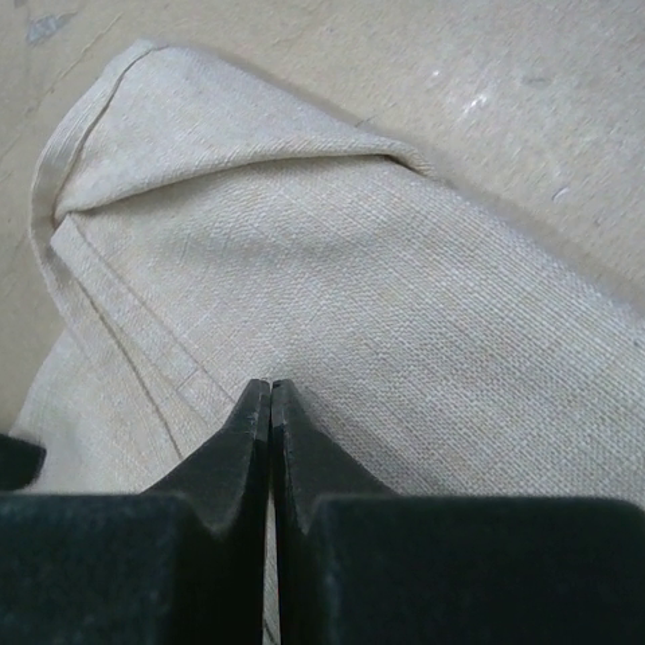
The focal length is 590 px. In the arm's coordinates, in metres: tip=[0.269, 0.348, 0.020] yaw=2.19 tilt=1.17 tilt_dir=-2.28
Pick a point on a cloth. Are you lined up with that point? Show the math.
Cloth: at (260, 245)
Spot straight below the gripper: (287, 394)
Gap right in the picture: about -0.001 m
Gap up in the picture: about 0.039 m
Picture right, in the arm's axes = (cos(yaw), sin(yaw)) = (cos(2.19), sin(2.19)) = (-0.580, 0.814)
Picture up, in the arm's axes = (-sin(yaw), cos(yaw)) = (-0.814, -0.580)
Move = gap right * picture right + gap up * picture up = -0.001 * (-0.580, 0.814) + 0.039 * (-0.814, -0.580) = (-0.031, -0.023) m
Goal = tip + move = (0.269, 0.348) + (-0.031, -0.023) = (0.238, 0.325) m
Length of the move = sqrt((-0.031)^2 + (-0.023)^2) = 0.039 m
Lined up (within 0.02 m)? 0.039 >= 0.02, so no
